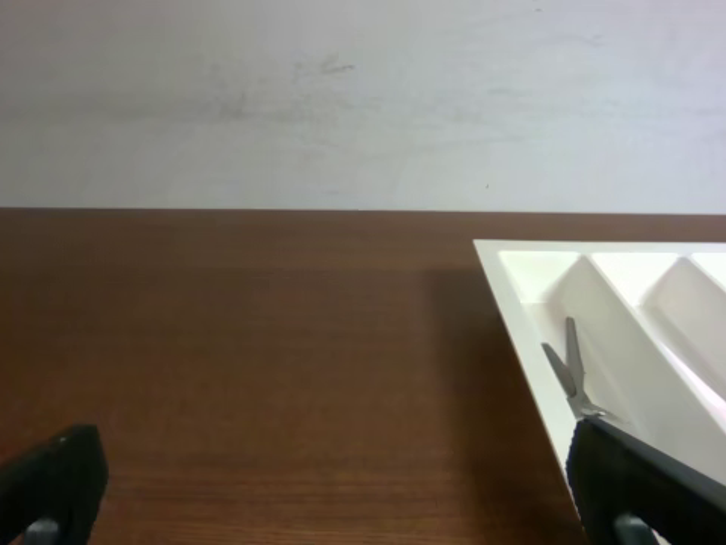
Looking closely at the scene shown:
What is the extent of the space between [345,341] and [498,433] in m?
0.14

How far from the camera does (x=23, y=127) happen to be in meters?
0.58

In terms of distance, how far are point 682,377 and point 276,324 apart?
286 mm

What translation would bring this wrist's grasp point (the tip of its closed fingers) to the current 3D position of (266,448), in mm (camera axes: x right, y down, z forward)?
(-54, 75, 206)

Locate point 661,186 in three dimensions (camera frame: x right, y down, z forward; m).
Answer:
(0.360, -0.103, 0.608)

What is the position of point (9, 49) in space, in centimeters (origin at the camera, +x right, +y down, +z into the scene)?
(-40.6, -25.6, 54.0)

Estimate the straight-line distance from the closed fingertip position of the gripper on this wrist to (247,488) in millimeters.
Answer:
211

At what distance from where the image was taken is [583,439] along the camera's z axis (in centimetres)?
9.3

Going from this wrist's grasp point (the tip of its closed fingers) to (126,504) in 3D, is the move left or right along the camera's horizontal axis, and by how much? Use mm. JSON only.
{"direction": "left", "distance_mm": 126}

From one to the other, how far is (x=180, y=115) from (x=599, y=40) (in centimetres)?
47.5

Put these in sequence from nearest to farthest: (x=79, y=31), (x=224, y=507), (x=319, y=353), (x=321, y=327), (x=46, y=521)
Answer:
(x=46, y=521)
(x=224, y=507)
(x=319, y=353)
(x=321, y=327)
(x=79, y=31)

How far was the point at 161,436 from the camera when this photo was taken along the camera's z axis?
305 mm

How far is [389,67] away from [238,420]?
412 mm

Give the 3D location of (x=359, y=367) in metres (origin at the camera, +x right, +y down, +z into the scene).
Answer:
(-0.003, 0.071, 0.367)

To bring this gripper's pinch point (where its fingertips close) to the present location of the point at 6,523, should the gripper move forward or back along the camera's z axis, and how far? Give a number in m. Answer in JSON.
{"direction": "back", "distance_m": 0.029}

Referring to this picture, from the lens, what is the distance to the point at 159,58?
54.4cm

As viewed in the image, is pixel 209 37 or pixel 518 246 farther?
pixel 209 37

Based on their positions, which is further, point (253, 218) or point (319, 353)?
point (253, 218)

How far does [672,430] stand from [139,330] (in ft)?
1.26

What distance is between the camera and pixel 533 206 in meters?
0.62

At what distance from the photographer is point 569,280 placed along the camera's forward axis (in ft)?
1.40

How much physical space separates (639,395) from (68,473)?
0.34 meters

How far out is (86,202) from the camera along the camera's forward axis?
0.63 metres

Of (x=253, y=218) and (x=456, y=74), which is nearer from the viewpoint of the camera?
(x=456, y=74)

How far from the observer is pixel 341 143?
1.930 feet

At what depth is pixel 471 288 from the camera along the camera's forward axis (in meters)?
0.46

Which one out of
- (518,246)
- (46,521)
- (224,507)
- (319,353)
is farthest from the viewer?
(518,246)
